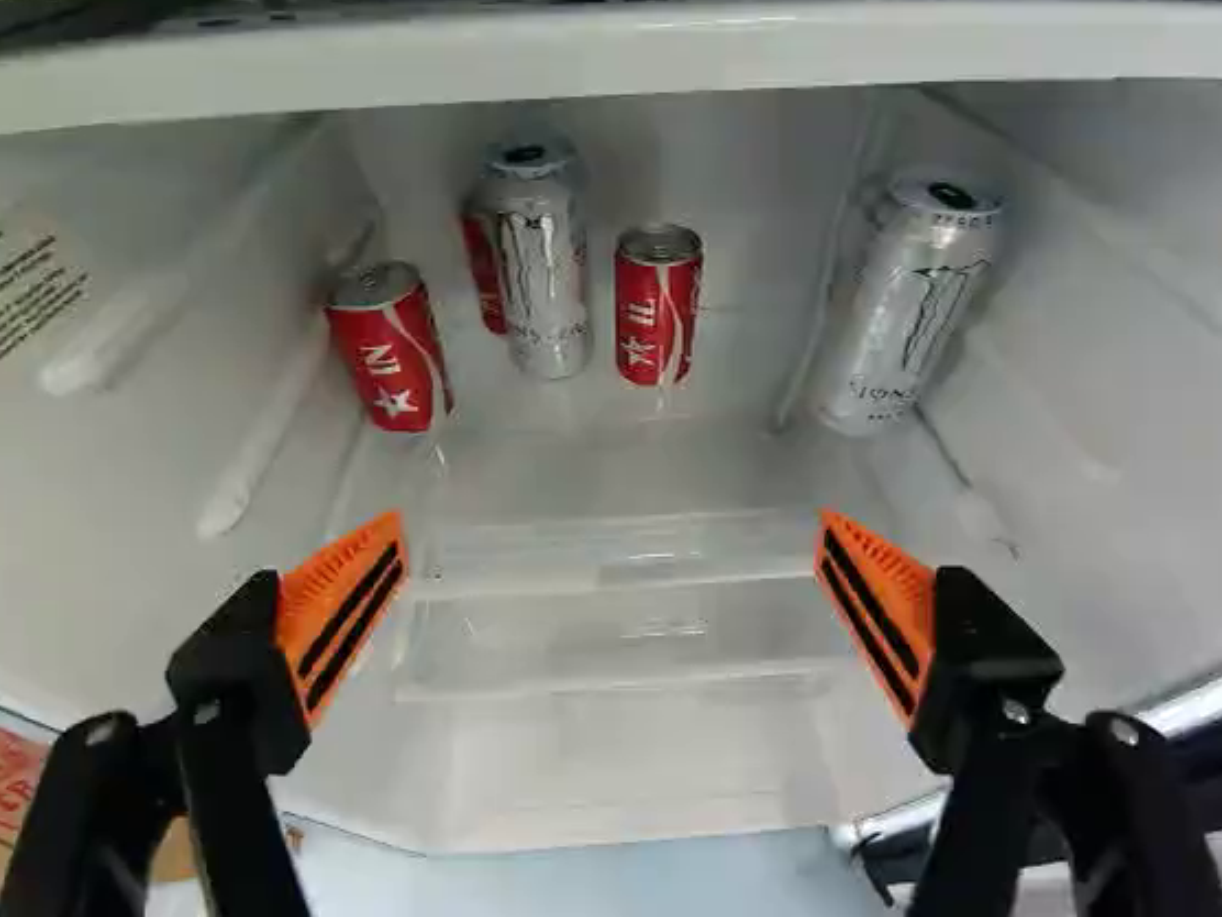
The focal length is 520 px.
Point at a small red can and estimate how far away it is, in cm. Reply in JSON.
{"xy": [660, 256], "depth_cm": 32.6}
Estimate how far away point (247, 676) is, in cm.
10.9
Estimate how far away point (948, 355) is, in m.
0.329
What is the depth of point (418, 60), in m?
0.119
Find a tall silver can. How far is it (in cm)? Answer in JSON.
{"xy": [932, 247], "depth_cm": 25.3}
